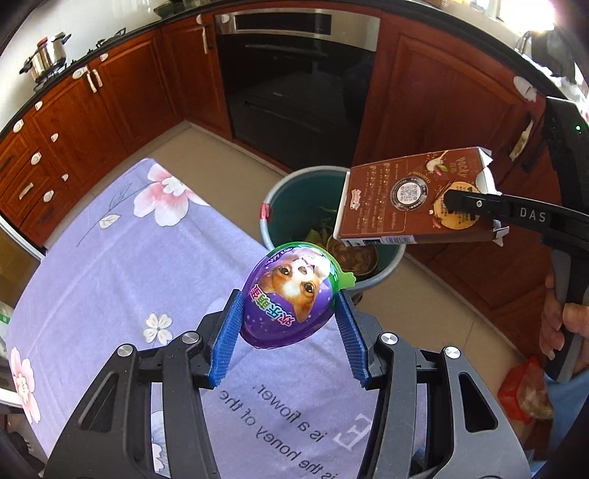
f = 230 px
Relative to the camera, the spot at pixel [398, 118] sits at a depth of 420 millimeters.
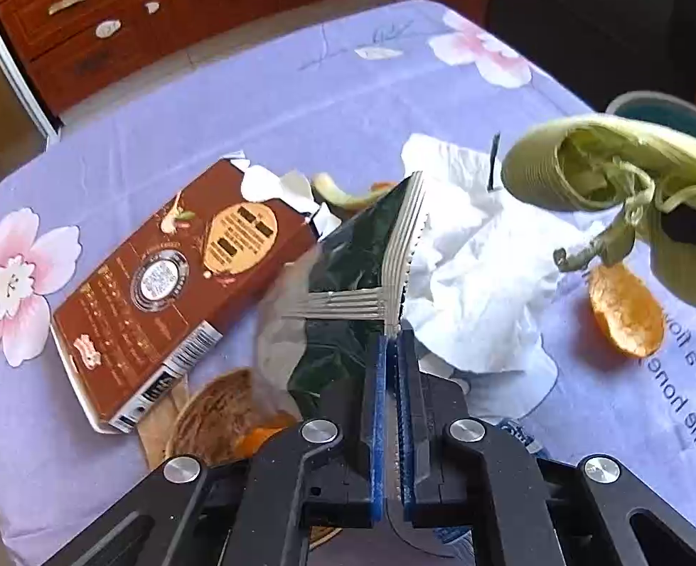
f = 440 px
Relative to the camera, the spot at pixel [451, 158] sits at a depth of 268 millimeters.
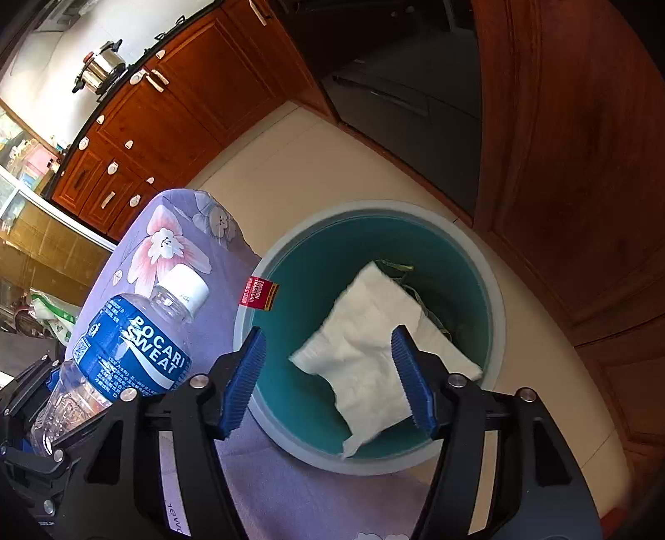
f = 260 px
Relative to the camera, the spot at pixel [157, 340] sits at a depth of 97 millimeters.
